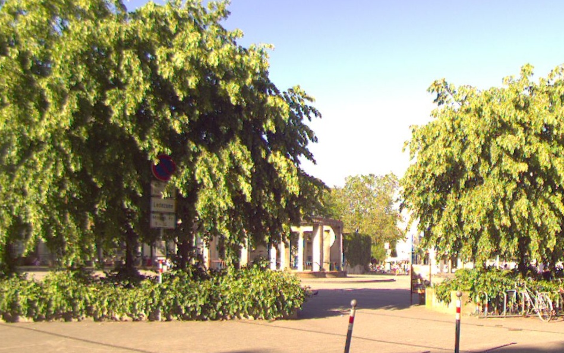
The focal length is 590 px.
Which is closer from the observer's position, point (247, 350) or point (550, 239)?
point (247, 350)

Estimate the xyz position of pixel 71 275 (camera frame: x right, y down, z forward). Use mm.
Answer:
(-4747, 2208, 14180)

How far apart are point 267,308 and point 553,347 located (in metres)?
6.82

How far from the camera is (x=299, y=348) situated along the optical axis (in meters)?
9.65

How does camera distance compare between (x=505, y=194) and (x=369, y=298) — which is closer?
(x=505, y=194)

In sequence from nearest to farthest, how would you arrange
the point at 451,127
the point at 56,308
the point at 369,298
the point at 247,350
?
the point at 247,350 < the point at 56,308 < the point at 451,127 < the point at 369,298

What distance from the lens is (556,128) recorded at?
49.4 ft

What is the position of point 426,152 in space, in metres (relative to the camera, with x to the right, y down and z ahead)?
(4.08, -0.68, 16.32)

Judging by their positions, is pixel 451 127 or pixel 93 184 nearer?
pixel 93 184

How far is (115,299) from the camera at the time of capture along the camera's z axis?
13773mm

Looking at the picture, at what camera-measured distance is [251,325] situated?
40.1 feet

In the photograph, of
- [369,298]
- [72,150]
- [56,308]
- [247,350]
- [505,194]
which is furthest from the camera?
[369,298]

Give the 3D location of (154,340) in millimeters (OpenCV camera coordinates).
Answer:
(-2215, 2777, 10543)

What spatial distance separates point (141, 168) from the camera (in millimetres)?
13887

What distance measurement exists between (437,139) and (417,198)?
1.70m

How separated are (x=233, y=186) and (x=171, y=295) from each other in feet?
9.27

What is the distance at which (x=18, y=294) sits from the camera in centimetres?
1342

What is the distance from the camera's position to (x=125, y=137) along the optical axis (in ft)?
45.0

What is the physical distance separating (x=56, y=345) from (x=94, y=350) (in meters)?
0.84

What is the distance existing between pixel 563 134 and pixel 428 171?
3920 millimetres

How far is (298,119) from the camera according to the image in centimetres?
1540

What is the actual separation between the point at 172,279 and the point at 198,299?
74 cm

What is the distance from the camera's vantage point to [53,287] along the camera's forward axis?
13.6 meters
